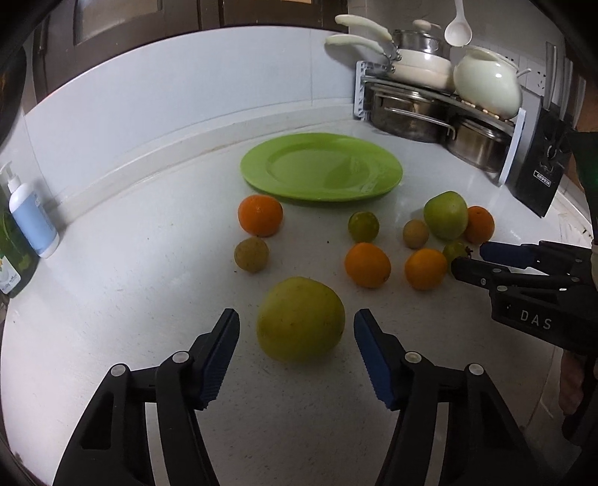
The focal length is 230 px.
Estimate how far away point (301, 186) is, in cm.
26.5
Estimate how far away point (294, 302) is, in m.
0.113
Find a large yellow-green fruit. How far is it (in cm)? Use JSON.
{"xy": [302, 313], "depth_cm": 11.0}
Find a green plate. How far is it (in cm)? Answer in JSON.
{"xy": [302, 166], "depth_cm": 30.5}
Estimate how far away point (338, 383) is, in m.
0.123
